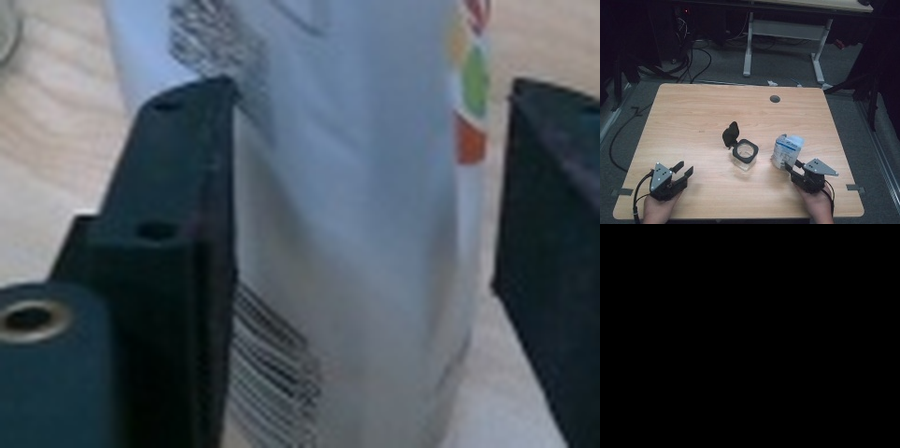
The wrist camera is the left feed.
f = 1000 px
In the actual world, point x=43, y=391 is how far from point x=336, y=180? 1.5 inches
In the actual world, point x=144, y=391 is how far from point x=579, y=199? 1.5 inches
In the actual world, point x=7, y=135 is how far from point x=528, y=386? 4.4 inches
